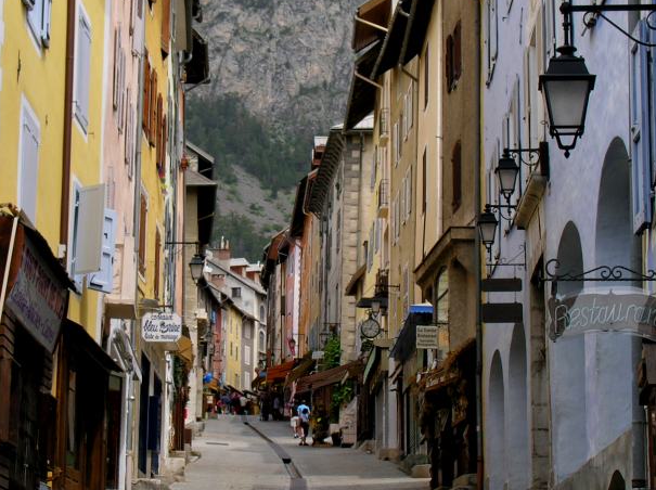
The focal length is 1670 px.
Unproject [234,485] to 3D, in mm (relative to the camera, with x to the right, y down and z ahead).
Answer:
(-1887, 4857, 33761)

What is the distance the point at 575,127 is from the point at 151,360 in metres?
23.4

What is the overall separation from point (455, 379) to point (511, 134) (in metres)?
5.54

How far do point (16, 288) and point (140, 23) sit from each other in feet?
47.4

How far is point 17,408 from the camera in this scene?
1875cm

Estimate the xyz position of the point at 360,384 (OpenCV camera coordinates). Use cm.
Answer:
(109, 467, 5601)

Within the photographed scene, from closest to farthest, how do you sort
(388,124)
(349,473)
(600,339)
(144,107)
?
(600,339) < (144,107) < (349,473) < (388,124)

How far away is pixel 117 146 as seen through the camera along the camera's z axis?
28.4 meters

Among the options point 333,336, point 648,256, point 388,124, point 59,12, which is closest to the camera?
point 648,256

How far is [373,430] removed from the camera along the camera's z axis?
2104 inches

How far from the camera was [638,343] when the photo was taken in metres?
16.7

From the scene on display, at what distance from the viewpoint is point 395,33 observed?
148 ft

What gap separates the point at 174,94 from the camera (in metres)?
43.3

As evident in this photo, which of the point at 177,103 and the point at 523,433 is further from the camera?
the point at 177,103

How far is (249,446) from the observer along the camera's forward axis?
172 ft

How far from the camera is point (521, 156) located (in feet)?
81.6

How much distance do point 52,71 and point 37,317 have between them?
151 inches

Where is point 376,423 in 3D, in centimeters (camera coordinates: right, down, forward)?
(150, 550, 5156)

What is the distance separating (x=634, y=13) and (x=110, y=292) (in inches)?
439

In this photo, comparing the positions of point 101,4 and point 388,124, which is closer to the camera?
point 101,4

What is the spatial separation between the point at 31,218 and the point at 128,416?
9.95 m

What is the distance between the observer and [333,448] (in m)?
54.8

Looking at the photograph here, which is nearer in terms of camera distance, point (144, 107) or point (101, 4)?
point (101, 4)
